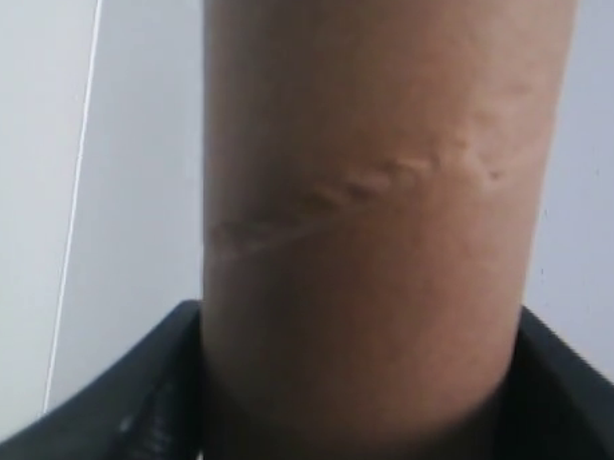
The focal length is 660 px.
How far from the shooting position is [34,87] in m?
0.573

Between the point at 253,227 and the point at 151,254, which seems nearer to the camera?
the point at 253,227

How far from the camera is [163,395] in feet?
0.300

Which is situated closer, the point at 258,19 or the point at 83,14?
the point at 258,19

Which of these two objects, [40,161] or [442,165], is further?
[40,161]

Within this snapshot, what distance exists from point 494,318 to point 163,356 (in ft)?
0.151

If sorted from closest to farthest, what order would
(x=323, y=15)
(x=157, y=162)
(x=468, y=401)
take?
(x=323, y=15)
(x=468, y=401)
(x=157, y=162)

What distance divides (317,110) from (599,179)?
481 millimetres

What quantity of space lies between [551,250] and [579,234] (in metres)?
0.026

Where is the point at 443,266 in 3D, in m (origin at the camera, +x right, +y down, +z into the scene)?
(0.017, 0.005, 0.080)

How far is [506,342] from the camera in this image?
0.098 metres

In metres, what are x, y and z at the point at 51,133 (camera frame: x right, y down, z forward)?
(-0.225, -0.087, 0.599)

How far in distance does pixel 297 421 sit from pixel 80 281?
0.584 m

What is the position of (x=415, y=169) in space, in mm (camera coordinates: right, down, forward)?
(12, -7, 75)

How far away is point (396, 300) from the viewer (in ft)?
0.265

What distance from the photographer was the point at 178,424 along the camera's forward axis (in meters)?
0.099

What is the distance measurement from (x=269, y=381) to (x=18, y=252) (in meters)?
0.567

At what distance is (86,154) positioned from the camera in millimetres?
624

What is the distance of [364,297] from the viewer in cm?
8.1

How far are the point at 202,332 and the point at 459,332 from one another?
4.1cm

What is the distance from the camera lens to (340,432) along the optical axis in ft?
0.291

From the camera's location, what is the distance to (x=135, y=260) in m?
0.609

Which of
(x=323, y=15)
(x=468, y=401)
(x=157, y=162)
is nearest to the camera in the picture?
(x=323, y=15)
